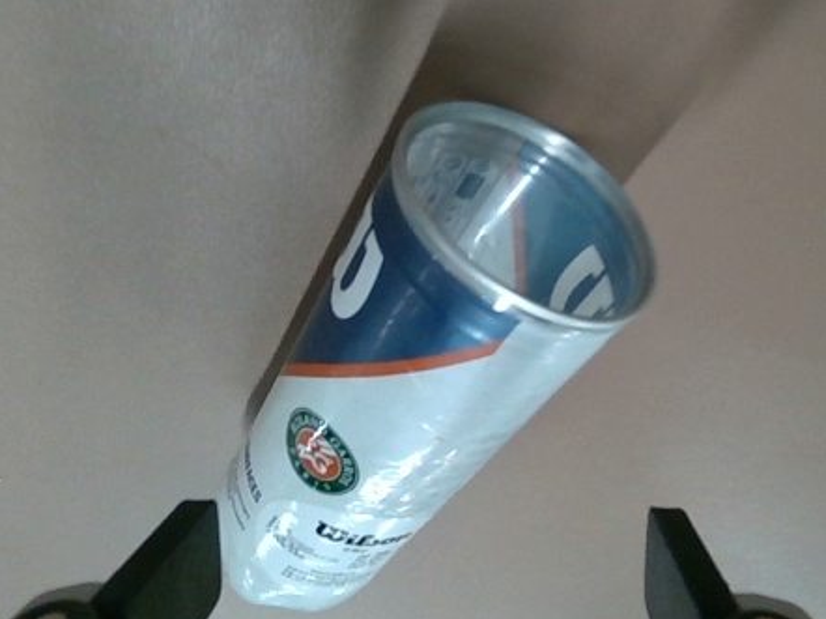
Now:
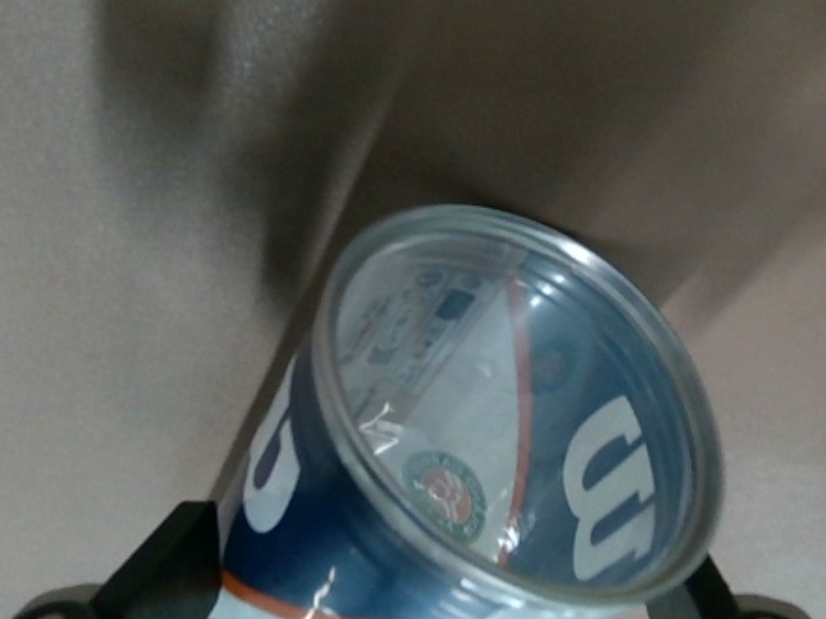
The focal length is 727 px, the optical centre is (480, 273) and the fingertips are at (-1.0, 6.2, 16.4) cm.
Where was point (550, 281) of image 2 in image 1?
[536, 163]
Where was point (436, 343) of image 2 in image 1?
[455, 217]
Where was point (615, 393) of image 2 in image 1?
[585, 243]
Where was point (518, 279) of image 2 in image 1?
[515, 164]
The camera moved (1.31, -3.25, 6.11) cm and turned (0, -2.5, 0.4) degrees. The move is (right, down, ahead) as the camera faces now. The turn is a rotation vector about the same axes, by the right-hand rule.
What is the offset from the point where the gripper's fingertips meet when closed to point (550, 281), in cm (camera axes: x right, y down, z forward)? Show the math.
Same point in image 1: (536, 163)
Lens distortion: small
Without the rotation = (536, 163) rotated by (0, 2.5, -0.4) degrees = (567, 162)
Disparity in y = 162 - 281 = -119 px
Pixels from centre = 162 - 273 = -111 px
Depth = (focal length × move down - pixels from centre × move ahead) / disparity = (727 × (-3.25) - (-111) × 6.11) / (-119) = (-2362.75 - (-678.21)) / (-119) = -1684.54 / (-119) = 14.2 cm
Right of the camera = (x - centre x) × depth / focal length = (550 - 480) × 14.2 / 727 = 1.4 cm
Down from the camera = (y - centre y) × depth / focal length = (281 - 273) × 14.2 / 727 = 0.2 cm
From the fingertips = (right, down, depth) - fingertips = (1.4, 0.2, 14.2) - (-1.0, 6.2, 16.4) = (2.4, -6.0, -2.2) cm
Between the fingers? no
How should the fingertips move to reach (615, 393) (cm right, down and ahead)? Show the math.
Same point in image 1: (585, 243)
Lens distortion: small
Without the rotation = (585, 243) rotated by (0, 2.5, -0.4) degrees = (617, 242)
Disparity in y = 242 - 393 = -151 px
Pixels from centre = 242 - 273 = -31 px
Depth = (focal length × move down - pixels from centre × move ahead) / disparity = (727 × (-3.25) - (-31) × 6.11) / (-151) = (-2362.75 - (-189.41)) / (-151) = -2173.34 / (-151) = 14.4 cm
Right of the camera = (x - centre x) × depth / focal length = (615 - 480) × 14.4 / 727 = 2.7 cm
Down from the camera = (y - centre y) × depth / focal length = (393 - 273) × 14.4 / 727 = 2.4 cm
From the fingertips = (right, down, depth) - fingertips = (2.7, 2.4, 14.4) - (-1.0, 6.2, 16.4) = (3.7, -3.8, -2.0) cm
Between the fingers? no
